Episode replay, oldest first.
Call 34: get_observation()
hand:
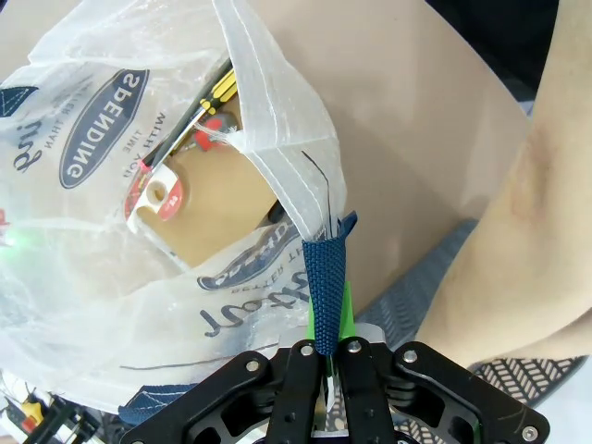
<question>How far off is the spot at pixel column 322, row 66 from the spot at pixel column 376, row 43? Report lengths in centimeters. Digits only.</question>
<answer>5.7</answer>
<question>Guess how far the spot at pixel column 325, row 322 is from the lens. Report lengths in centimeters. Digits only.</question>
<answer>10.7</answer>
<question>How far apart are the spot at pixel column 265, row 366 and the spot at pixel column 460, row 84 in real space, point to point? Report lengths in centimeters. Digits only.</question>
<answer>31.4</answer>
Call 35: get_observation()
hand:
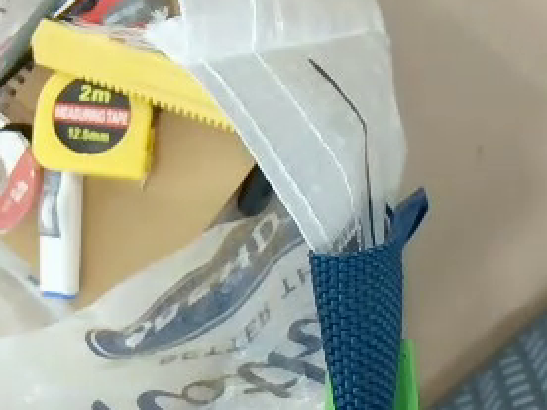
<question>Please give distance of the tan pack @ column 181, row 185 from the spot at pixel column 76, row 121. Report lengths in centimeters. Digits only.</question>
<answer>5.8</answer>
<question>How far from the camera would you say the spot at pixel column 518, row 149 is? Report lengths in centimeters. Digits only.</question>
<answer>37.0</answer>
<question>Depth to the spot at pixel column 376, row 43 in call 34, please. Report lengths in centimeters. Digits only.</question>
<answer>28.3</answer>
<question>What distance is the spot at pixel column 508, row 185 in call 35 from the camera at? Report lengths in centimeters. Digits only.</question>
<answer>37.4</answer>
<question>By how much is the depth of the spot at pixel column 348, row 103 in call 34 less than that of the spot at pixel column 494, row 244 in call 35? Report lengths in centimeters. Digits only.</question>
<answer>8.3</answer>
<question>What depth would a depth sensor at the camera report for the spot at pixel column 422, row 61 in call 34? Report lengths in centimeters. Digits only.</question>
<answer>28.4</answer>
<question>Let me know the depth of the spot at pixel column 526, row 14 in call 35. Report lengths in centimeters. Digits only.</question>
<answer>35.7</answer>
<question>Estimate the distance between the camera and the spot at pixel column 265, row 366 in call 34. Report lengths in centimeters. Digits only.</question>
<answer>9.5</answer>
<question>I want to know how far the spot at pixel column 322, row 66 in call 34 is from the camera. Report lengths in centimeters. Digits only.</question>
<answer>29.1</answer>
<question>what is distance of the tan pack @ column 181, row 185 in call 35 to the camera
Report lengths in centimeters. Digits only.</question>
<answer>34.1</answer>
